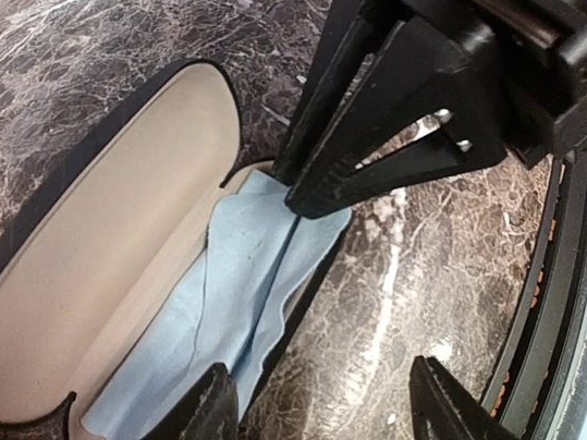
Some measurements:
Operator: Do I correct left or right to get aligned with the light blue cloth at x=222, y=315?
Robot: left
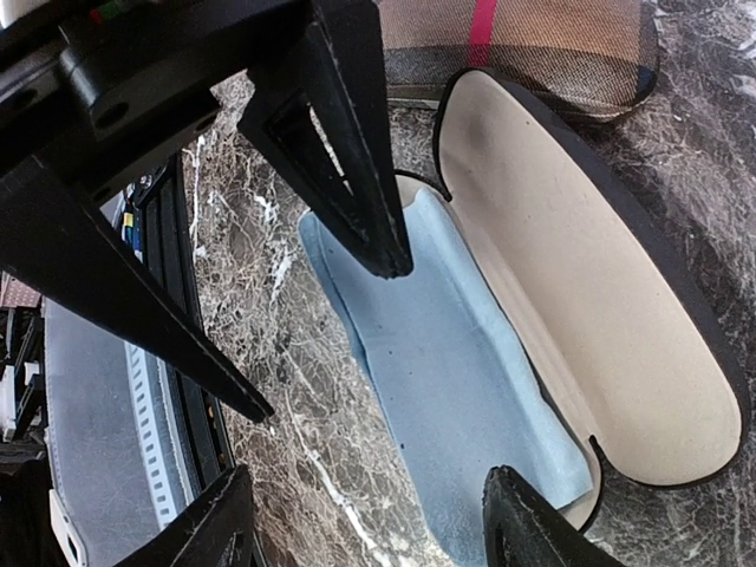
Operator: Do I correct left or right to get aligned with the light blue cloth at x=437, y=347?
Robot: right
